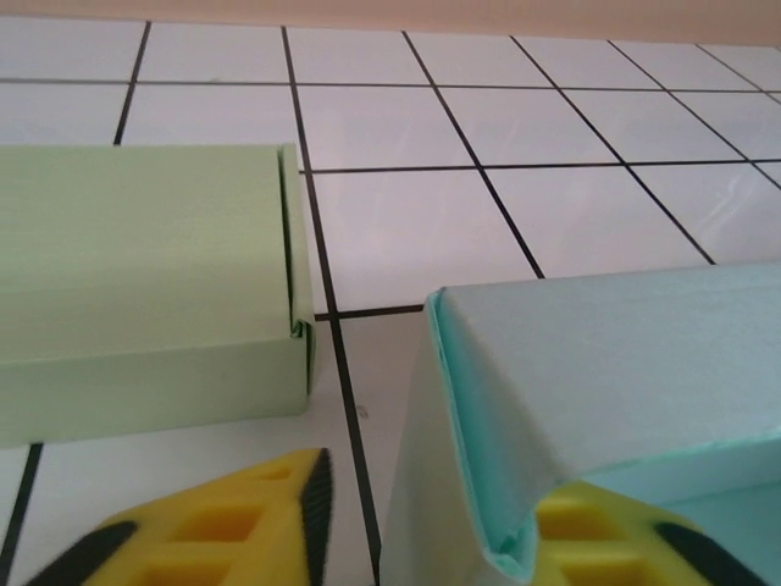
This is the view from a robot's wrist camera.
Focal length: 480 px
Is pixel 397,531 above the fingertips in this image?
no
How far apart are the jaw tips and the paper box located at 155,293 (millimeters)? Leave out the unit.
95
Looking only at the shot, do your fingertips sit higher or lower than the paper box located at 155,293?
lower
